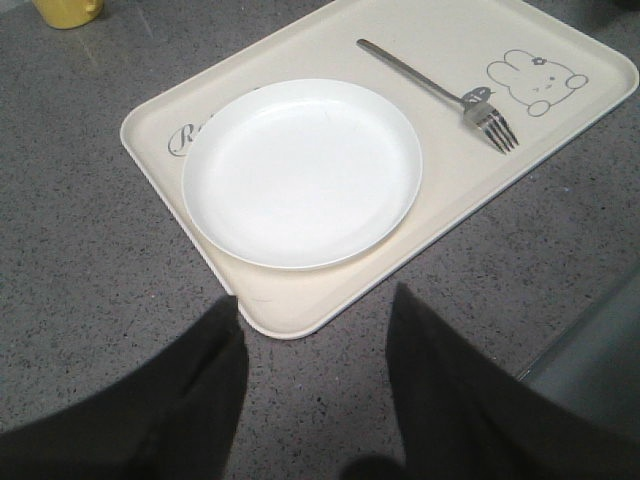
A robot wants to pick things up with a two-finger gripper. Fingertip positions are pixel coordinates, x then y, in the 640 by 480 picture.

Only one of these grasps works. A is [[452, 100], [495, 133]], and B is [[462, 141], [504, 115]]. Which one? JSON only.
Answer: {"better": "B", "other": "finger_hits_object"}

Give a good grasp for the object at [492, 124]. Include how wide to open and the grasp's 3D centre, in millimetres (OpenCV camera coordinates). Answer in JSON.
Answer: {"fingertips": [[462, 142], [506, 115]], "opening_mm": 46, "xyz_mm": [131, -71, 394]}

